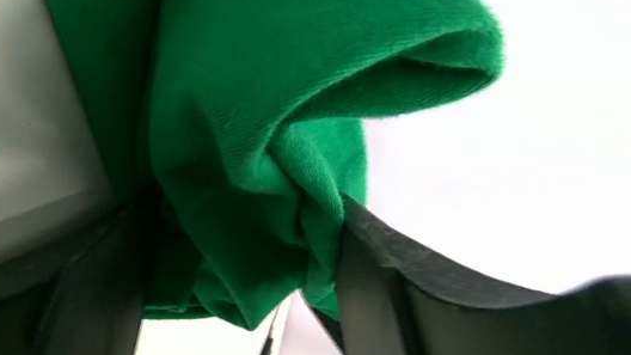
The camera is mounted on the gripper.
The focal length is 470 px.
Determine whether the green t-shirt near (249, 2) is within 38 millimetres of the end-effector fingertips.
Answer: No
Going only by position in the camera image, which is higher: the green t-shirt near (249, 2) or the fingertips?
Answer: The green t-shirt near (249, 2)
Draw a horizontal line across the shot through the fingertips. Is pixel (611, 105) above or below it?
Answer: Above
